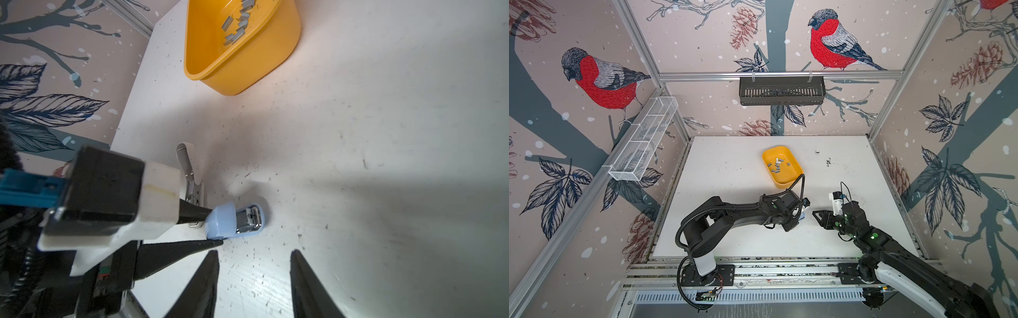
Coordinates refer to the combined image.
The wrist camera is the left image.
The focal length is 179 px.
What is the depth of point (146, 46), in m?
0.732
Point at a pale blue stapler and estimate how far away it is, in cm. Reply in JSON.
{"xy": [221, 223], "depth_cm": 15.0}
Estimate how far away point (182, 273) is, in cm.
23.6
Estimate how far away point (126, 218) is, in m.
0.076
